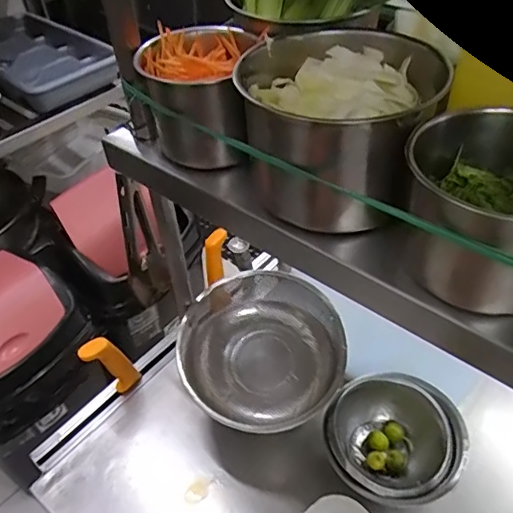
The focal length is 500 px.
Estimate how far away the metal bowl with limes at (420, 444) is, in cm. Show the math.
Edge pixels: (323, 437), (468, 437)
Real size ≈ 18.6 cm
Size in the image = 468 − 323 = 145 px
Depth = focal length × real size / size in the image = 500 × 18.6 / 145 = 64.1 cm
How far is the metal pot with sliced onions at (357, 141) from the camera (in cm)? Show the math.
Edge pixels: (232, 77), (453, 77)
Real size ≈ 18.4 cm
Size in the image = 453 − 232 = 221 px
Depth = focal length × real size / size in the image = 500 × 18.4 / 221 = 41.6 cm
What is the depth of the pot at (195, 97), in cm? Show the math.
Edge pixels: (196, 26), (196, 170)
Real size ≈ 13.4 cm
Size in the image = 170 − 26 = 144 px
Depth = focal length × real size / size in the image = 500 × 13.4 / 144 = 46.5 cm
